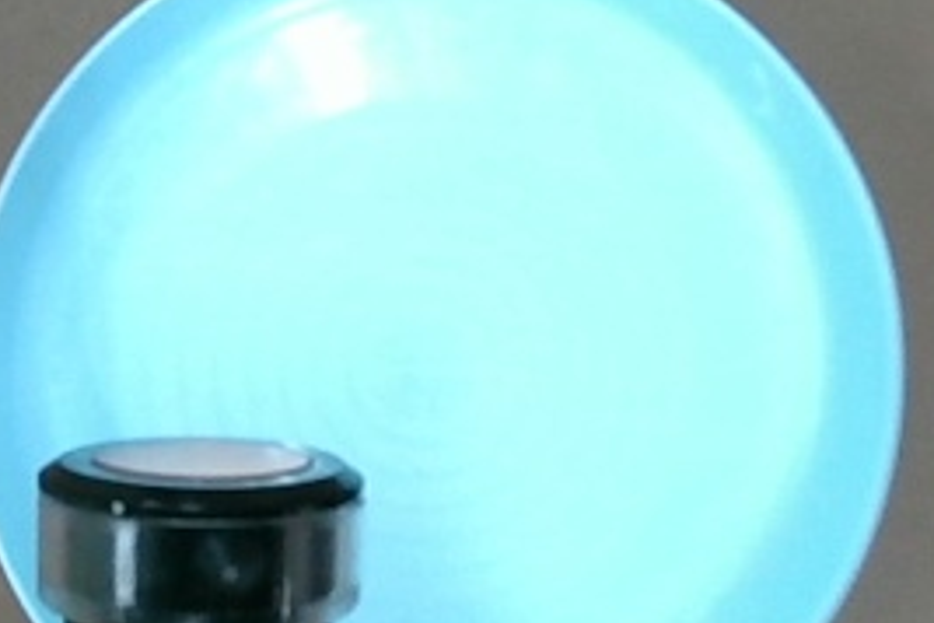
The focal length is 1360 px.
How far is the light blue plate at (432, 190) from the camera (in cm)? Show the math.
Actual size ≈ 18.4 cm
Opposite edges: (14, 162), (876, 513)
Size in the image = √((876 − 14)² + (513 − 162)²) = 931 px
Distance from the camera = focal length × actual size ÷ size in the image = 1360 × 18.4 ÷ 931 = 26.9 cm
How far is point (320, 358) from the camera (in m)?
0.28
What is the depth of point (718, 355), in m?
0.28
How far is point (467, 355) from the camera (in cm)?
28.0
